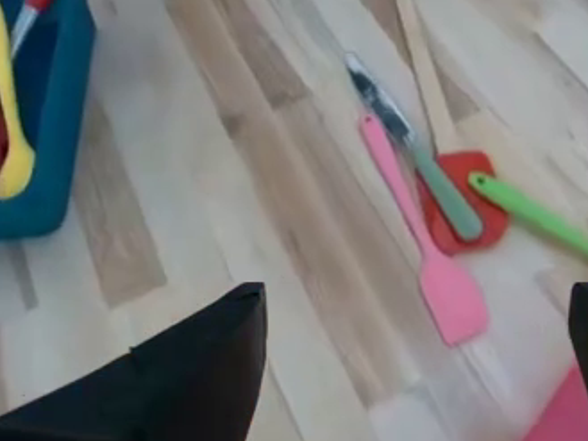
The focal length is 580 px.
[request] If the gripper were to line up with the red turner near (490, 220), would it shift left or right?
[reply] right
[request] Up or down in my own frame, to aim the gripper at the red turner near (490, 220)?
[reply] down
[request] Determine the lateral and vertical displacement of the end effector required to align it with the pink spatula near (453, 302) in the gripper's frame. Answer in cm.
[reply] right: 5.0 and down: 15.7
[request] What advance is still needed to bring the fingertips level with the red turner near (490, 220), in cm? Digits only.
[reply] 31.9
